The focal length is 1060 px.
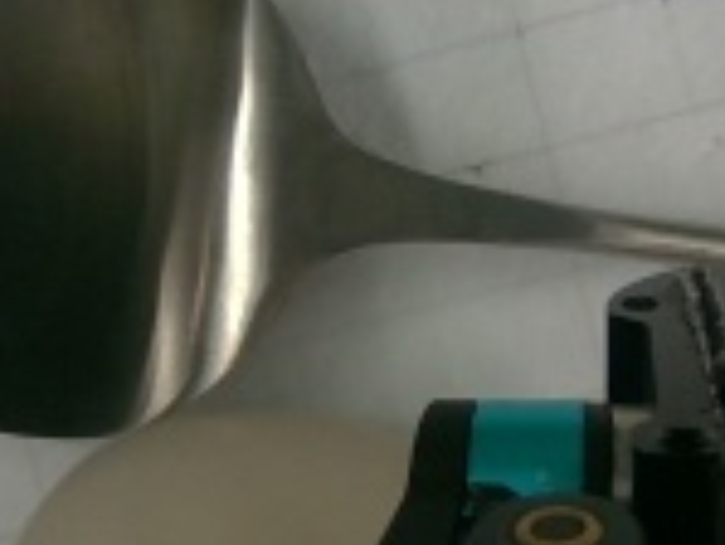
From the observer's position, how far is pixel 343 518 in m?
0.131

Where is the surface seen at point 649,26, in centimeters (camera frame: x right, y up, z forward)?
(4.5, 3.9, 16.2)

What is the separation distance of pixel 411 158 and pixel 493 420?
0.335ft

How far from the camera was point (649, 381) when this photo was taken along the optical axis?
0.079 metres

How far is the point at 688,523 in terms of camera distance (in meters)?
0.067

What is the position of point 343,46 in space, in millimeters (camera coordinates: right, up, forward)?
(-2, 36, 177)

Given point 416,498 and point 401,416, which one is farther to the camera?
point 401,416

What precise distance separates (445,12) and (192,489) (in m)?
0.084

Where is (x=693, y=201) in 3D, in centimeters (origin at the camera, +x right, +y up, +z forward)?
(5.1, 1.1, 15.9)

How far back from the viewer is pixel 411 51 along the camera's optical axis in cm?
17.3

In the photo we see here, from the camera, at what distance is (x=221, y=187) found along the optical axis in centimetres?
17.6

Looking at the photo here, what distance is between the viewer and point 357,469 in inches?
5.24

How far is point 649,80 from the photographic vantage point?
0.530 feet

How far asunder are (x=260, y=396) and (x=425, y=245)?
0.036 metres

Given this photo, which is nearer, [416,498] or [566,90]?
[416,498]

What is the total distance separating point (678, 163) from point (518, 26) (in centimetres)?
3.4

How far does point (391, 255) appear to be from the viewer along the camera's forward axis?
0.172 m

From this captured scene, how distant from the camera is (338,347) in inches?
6.85

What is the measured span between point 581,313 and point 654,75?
39 millimetres
